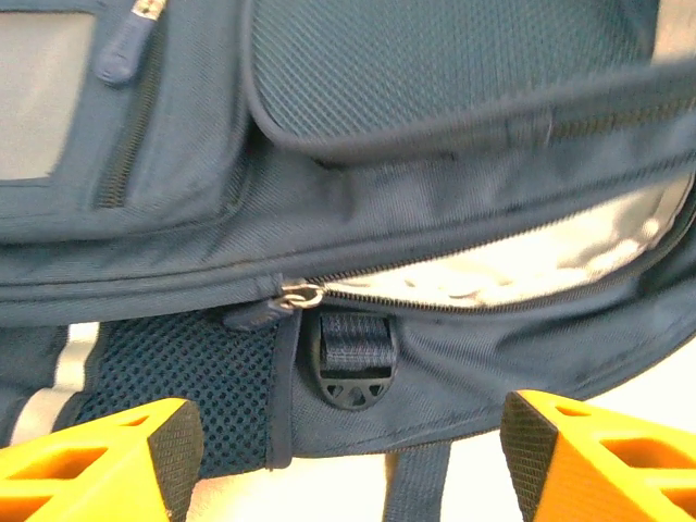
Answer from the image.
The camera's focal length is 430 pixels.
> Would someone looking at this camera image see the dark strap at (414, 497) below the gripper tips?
yes
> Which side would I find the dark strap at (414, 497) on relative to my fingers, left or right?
right
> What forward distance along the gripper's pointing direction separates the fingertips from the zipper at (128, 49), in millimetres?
112 millimetres
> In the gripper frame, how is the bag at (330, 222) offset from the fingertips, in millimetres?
left 5 millimetres; up 25 millimetres; forward 52 millimetres
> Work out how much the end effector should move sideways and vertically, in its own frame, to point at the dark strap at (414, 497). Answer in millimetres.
right 29 millimetres; down 99 millimetres
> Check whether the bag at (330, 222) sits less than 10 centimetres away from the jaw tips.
yes
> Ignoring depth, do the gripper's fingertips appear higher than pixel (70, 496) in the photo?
yes
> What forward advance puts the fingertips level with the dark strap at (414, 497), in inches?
2 inches
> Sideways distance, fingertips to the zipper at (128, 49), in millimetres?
left 85 millimetres
